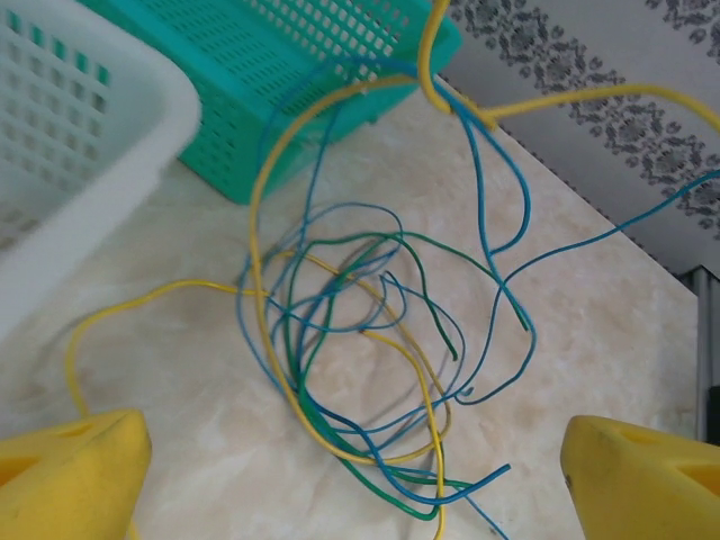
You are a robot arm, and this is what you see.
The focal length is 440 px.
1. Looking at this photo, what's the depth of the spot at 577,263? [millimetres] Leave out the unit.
452
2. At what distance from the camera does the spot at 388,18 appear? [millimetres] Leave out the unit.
386
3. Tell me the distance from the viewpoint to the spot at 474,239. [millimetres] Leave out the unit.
401
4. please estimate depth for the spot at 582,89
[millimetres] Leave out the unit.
547
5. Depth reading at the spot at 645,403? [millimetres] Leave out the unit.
376
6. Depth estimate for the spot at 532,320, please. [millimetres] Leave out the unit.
373
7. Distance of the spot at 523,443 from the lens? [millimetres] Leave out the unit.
297
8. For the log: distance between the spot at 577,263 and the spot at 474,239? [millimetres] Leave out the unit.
133
